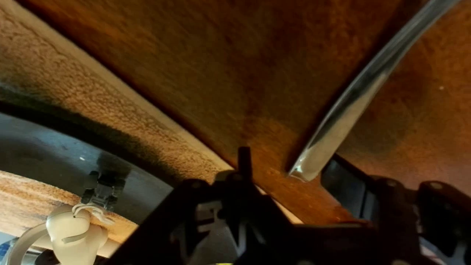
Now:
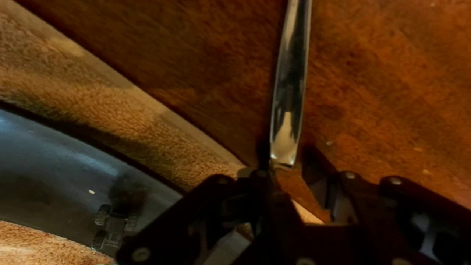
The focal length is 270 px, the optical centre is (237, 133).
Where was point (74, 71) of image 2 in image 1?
[67, 66]
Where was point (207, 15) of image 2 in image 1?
[212, 45]
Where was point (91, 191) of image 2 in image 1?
[81, 158]
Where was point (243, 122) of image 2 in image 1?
[232, 133]
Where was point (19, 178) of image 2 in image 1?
[13, 143]
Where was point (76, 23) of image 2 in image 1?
[71, 21]
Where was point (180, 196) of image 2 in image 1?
[163, 183]
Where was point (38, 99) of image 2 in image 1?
[30, 87]
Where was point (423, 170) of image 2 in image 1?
hidden
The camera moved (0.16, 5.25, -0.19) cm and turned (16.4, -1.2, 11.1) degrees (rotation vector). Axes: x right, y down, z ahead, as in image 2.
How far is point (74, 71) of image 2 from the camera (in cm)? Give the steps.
Same point in image 1: (67, 66)
Lens distortion: small
With the camera's turn undone = (67, 66) rotated by (-16.4, 1.2, -11.1) degrees = (75, 177)
Shift in y = 177 - 71 = 106 px
Pixels from centre = 177 - 133 = 44 px
Depth = (focal length × move down - pixels from centre × move ahead) / shift = (270 × 5.25 - 44 × (-0.19)) / 106 = (1417.5 - (-8.36)) / 106 = 1425.86 / 106 = 13.5 cm
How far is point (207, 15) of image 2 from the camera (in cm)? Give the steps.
Same point in image 1: (212, 45)
Lens distortion: small
With the camera's turn undone = (212, 45) rotated by (-16.4, 1.2, -11.1) degrees = (210, 130)
Shift in y = 130 - 15 = 115 px
Pixels from centre = 130 - 133 = -3 px
Depth = (focal length × move down - pixels from centre × move ahead) / shift = (270 × 5.25 - (-3) × (-0.19)) / 115 = (1417.5 - 0.57) / 115 = 1416.93 / 115 = 12.3 cm
